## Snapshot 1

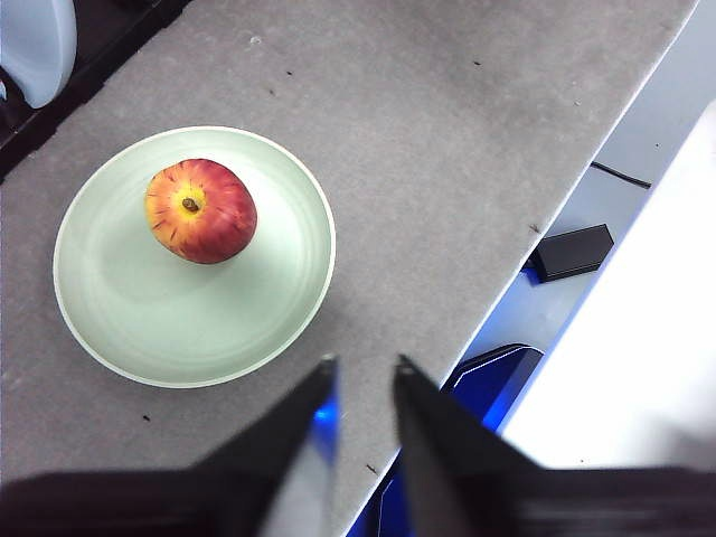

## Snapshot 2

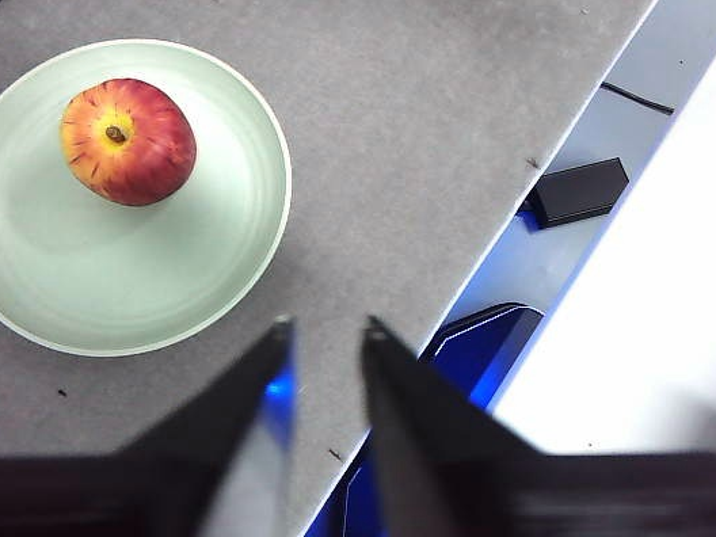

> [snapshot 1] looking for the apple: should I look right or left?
Left.
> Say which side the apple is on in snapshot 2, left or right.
Left.
